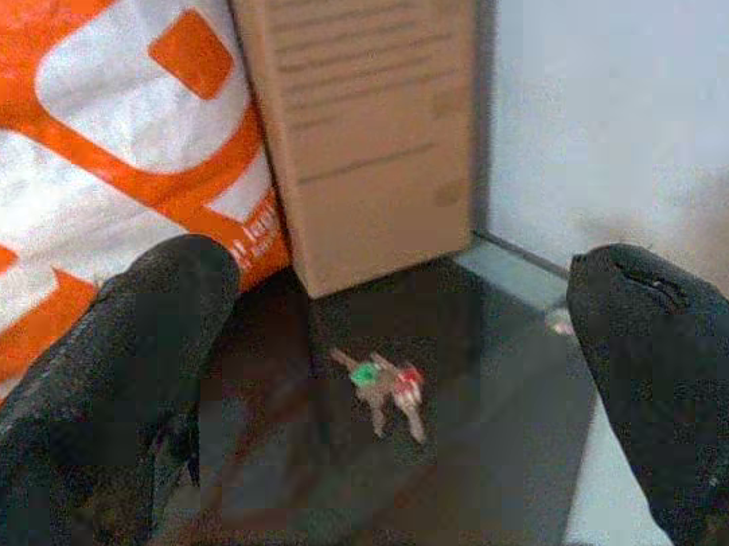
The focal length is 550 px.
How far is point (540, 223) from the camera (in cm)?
54.2
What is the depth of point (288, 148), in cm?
43.0
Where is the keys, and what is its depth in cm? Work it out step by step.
Pixel: (384, 386)
Edge pixels: (366, 403), (418, 373)
Apparent size = sqrt((418 - 366)^2 + (403 - 373)^2) = 60 px
Physical size: about 4.8 cm
Distance from the camera = focal length * physical size / apparent size = 550 * 4.8 / 60 = 44.0 cm
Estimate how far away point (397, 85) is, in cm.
43.6
